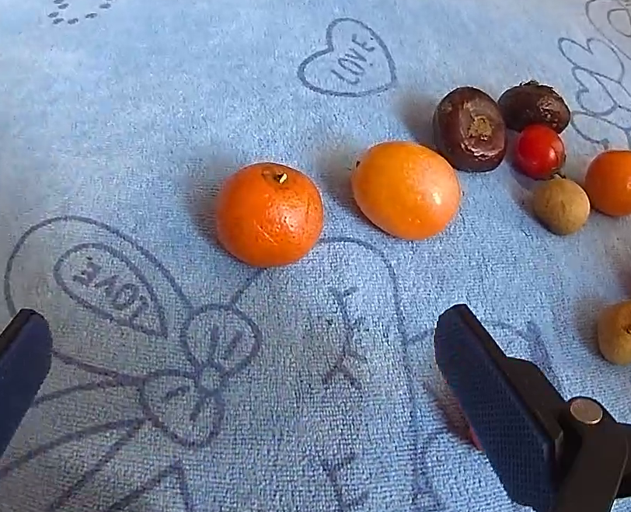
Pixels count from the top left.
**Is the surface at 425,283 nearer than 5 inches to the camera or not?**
no

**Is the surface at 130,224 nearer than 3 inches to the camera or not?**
no

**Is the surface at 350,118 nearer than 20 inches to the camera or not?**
yes

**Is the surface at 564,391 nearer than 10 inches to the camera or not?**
yes

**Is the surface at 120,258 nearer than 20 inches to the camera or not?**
yes

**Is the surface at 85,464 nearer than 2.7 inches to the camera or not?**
no

